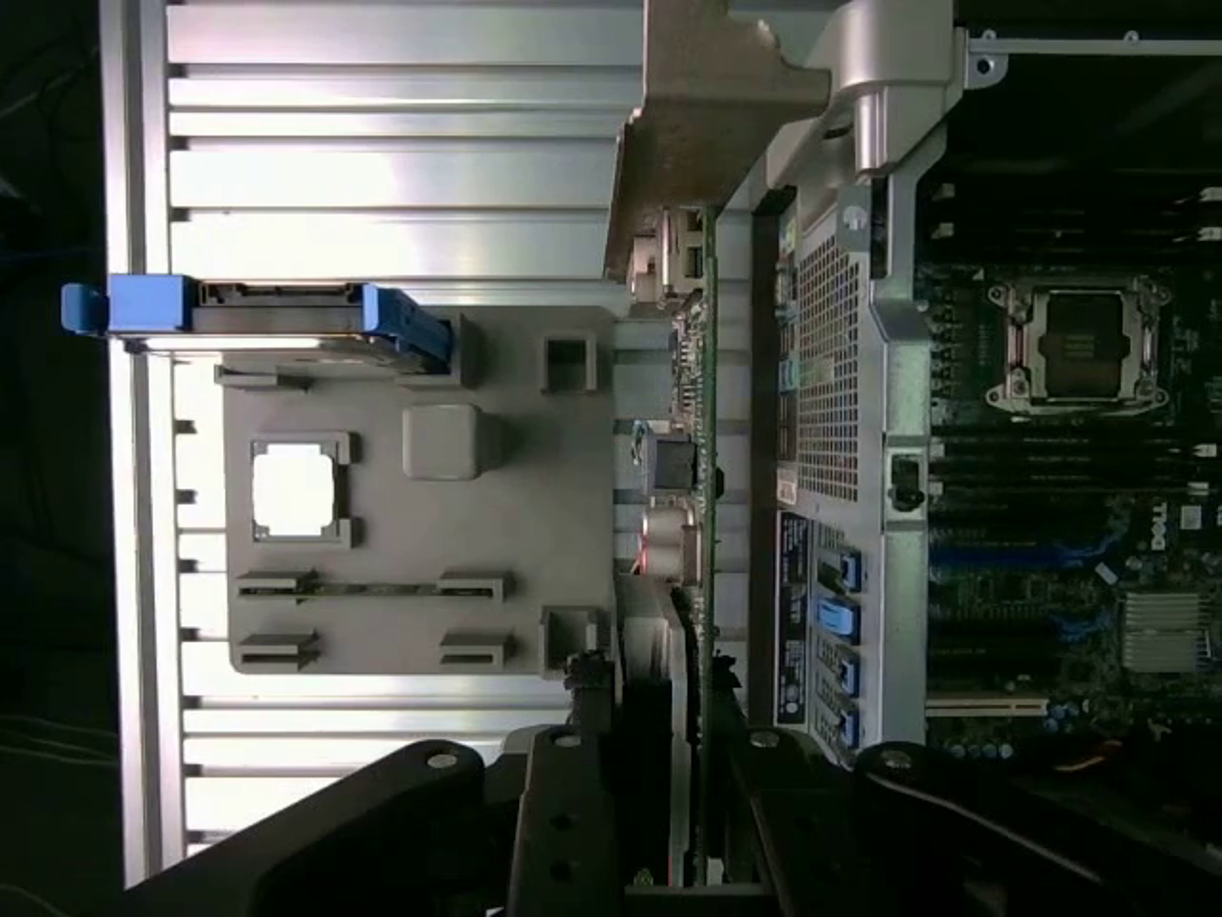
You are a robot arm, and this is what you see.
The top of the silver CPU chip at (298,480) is 0.022 metres above the table.
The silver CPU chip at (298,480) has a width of 0.050 metres.
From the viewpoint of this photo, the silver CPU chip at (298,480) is 0.407 metres away.
